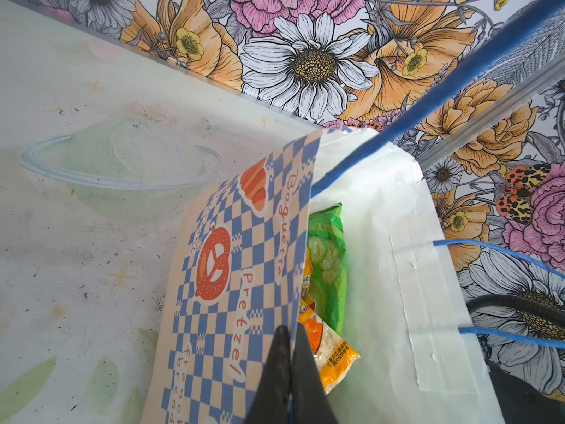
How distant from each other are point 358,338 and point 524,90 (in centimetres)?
83.8

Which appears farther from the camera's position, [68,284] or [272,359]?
[68,284]

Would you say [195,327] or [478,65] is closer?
[478,65]

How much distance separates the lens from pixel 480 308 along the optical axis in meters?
0.675

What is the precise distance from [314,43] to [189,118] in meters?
0.321

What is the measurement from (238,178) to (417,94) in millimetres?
705

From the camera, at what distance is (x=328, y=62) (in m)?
0.567

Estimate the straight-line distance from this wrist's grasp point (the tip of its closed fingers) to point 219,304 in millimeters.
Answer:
65

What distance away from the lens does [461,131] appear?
765 mm

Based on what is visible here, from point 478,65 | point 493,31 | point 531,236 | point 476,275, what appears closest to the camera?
point 478,65

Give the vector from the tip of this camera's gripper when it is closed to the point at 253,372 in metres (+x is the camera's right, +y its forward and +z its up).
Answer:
(-0.015, 0.013, -0.019)

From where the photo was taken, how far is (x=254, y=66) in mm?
571

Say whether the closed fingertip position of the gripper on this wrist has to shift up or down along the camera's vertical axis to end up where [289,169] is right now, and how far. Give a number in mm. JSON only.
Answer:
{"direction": "up", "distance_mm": 68}

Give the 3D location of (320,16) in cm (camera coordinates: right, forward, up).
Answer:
(8.1, 48.7, 38.7)

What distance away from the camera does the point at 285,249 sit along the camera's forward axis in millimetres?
105

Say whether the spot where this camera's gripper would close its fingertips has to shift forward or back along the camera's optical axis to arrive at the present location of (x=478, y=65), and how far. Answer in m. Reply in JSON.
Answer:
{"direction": "back", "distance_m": 0.032}

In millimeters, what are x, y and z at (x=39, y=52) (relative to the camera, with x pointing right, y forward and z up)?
(-404, 401, 248)

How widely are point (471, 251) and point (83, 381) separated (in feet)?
3.012

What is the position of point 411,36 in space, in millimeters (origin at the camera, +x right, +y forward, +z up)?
(300, 528, 380)

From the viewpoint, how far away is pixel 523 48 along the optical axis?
0.560 m

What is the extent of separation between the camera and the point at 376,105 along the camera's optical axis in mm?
677

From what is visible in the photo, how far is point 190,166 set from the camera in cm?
43.8

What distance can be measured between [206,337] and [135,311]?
8.50 inches

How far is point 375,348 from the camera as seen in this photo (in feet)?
0.801

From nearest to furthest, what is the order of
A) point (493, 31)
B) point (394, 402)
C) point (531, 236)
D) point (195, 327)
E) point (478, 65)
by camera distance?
point (478, 65) < point (195, 327) < point (394, 402) < point (493, 31) < point (531, 236)

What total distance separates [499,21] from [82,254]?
0.898 m

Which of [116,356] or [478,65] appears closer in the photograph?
[478,65]
